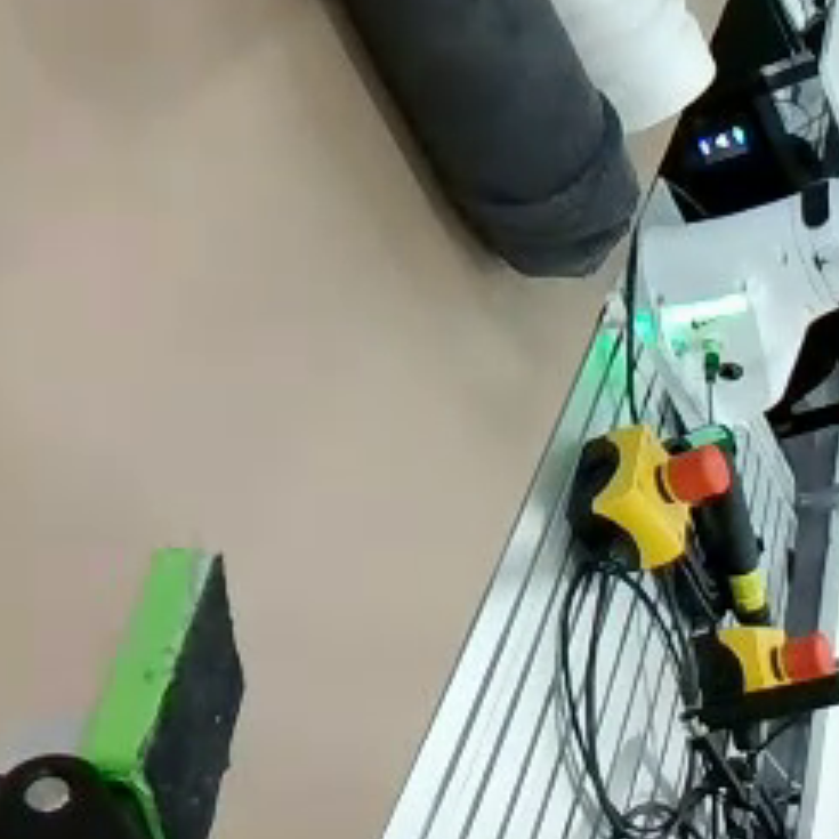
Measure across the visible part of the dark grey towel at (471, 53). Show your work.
Actual size ~ 7.6 cm
Endpoints: (390, 94), (553, 13)
Size in the image = sqrt((553 - 390)**2 + (94 - 13)**2) = 182 px
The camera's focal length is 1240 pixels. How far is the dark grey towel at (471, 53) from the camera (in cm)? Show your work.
Depth = focal length * actual size / size in the image = 1240 * 7.6 / 182 = 51.8 cm
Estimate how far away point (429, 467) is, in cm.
46.3
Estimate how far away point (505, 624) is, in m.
0.744
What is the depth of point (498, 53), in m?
0.498
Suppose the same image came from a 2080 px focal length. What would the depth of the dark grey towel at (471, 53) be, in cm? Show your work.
Depth = focal length * actual size / size in the image = 2080 * 7.6 / 182 = 86.9 cm
